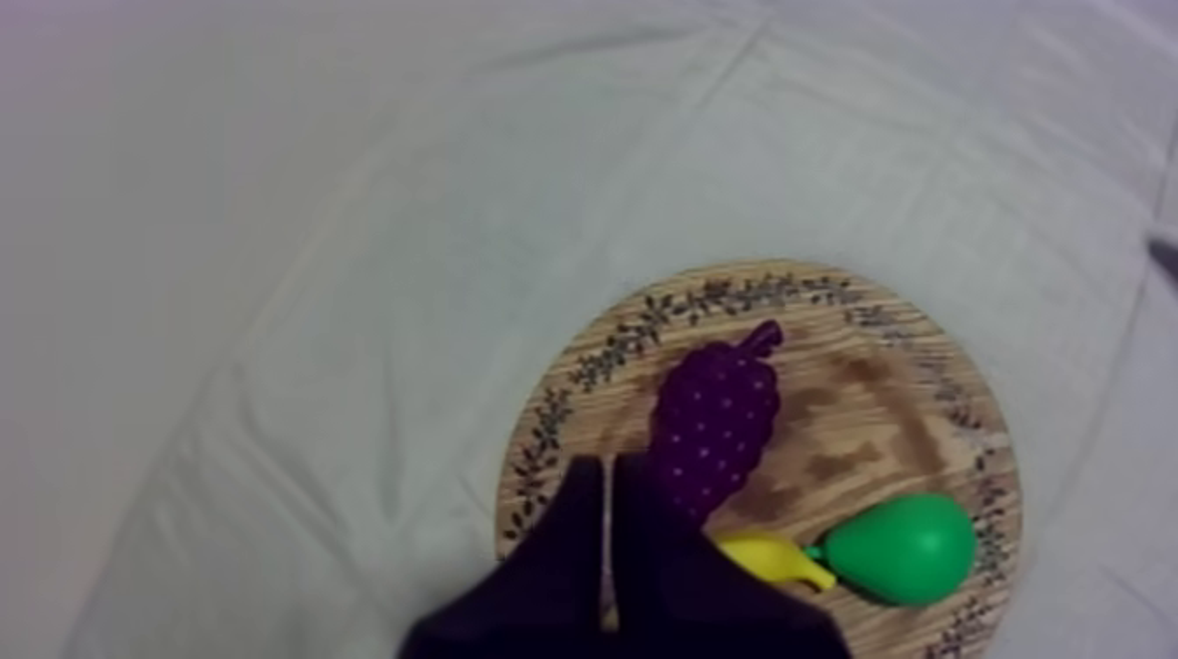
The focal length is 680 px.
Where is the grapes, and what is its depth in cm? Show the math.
Location: (716, 421)
Opposite edges: (656, 401), (773, 434)
Size in pixels = sqrt((773 - 656)^2 + (434 - 401)^2) = 122 px
Physical size ≈ 6.9 cm
Distance = focal length * physical size / size in pixels = 680 * 6.9 / 122 = 38.5 cm
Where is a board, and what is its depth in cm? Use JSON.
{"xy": [912, 377], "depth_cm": 38.5}
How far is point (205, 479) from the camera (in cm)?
47.5
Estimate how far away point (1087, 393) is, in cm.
36.3
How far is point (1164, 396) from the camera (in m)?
0.35
